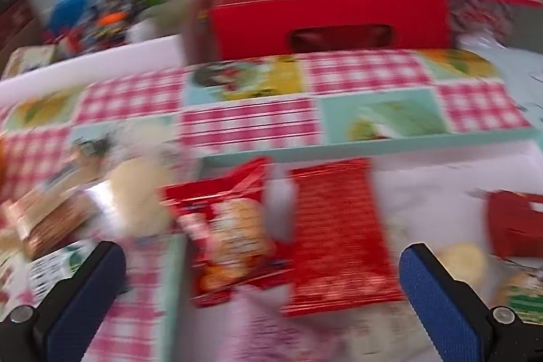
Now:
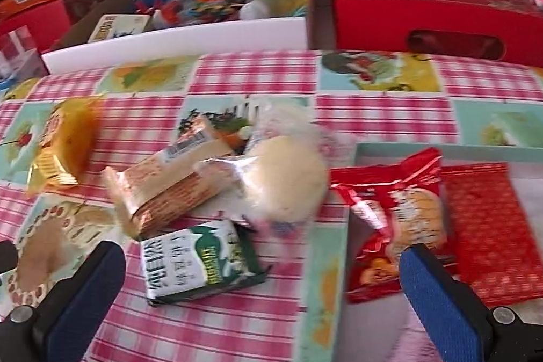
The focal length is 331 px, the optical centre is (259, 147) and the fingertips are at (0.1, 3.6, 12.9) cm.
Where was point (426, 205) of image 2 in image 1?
[246, 214]
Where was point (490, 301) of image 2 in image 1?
[319, 306]
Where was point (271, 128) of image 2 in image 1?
[133, 151]
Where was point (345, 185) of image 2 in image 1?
[177, 200]
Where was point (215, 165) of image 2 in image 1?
[80, 191]
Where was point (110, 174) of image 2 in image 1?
[7, 207]
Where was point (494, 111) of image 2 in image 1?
[365, 104]
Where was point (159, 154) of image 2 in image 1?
[40, 186]
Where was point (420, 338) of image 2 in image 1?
[237, 343]
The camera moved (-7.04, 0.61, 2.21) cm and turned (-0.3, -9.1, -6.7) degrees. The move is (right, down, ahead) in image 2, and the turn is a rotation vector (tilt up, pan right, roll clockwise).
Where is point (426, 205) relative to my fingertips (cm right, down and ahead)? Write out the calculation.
Same point in image 1: (246, 214)
Lens distortion: too large to triangulate
Depth by eye ≈ 15.4 cm
Right of the camera ≈ 8.6 cm
Down from the camera ≈ 3.0 cm
From the fingertips = (right, down, depth) − fingertips = (8.6, 3.0, 15.4) − (0.1, 3.6, 12.9) = (8.5, -0.6, 2.5) cm
Between the fingers? no
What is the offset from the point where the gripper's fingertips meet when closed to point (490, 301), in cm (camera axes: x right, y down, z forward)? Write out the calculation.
Same point in image 1: (319, 306)
Lens distortion: too large to triangulate
Depth by eye ≈ 12.2 cm
Right of the camera ≈ 11.5 cm
Down from the camera ≈ 7.7 cm
From the fingertips = (right, down, depth) − fingertips = (11.5, 7.7, 12.2) − (0.1, 3.6, 12.9) = (11.4, 4.1, -0.7) cm
Between the fingers? no
